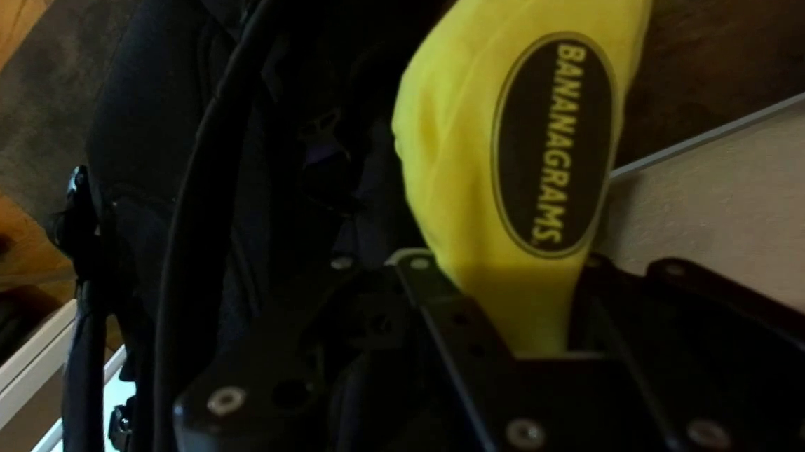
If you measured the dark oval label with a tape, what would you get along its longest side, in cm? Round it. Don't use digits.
five centimetres
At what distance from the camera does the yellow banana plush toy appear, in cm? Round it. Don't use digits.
eleven centimetres
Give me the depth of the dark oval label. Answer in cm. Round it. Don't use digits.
eleven centimetres
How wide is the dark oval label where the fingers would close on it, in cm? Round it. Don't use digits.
three centimetres
